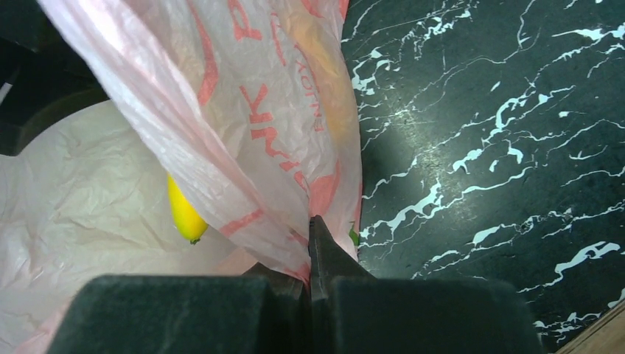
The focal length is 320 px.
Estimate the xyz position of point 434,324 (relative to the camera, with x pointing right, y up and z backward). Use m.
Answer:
(0.012, -0.014, -0.031)

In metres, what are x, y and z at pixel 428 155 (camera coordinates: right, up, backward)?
(0.107, 0.023, -0.296)

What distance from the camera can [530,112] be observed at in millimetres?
273

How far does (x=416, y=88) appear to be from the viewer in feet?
0.955

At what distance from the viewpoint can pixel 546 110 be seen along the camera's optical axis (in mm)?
270

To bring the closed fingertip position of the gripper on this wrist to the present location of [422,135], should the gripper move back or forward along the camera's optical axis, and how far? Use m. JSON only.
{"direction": "forward", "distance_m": 0.146}

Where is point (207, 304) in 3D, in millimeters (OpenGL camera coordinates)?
(-11, -13, -33)

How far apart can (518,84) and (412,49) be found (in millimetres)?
95

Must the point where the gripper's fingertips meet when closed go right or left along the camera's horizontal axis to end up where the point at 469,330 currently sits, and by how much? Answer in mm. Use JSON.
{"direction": "right", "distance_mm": 23}

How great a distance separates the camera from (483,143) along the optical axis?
0.284m

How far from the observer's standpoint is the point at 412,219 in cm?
30.7

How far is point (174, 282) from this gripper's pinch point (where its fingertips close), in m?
0.115

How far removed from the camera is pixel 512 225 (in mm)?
288

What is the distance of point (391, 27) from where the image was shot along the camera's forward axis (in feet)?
0.948

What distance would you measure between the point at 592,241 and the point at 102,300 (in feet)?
1.185

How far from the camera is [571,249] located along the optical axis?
28.0cm

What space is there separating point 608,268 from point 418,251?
159mm

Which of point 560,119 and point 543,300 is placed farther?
point 543,300

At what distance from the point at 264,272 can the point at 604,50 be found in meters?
0.328

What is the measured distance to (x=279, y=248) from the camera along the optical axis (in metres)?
0.098

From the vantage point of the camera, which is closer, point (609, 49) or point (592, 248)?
point (609, 49)

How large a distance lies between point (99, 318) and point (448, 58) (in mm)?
312

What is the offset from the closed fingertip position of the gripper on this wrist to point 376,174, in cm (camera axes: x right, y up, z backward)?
(6.9, 2.3, -16.0)

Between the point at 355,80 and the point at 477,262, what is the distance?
20.6 centimetres

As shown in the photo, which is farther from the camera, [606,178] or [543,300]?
[543,300]
